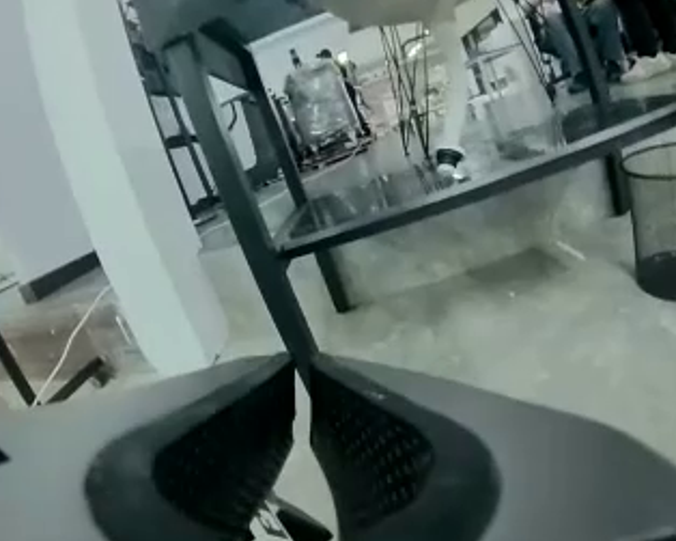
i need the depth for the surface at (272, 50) Looks like 477.5 cm.
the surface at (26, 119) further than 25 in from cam yes
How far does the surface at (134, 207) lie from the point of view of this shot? I'd say 73.1 cm.
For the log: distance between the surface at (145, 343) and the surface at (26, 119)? It's about 132.8 cm.
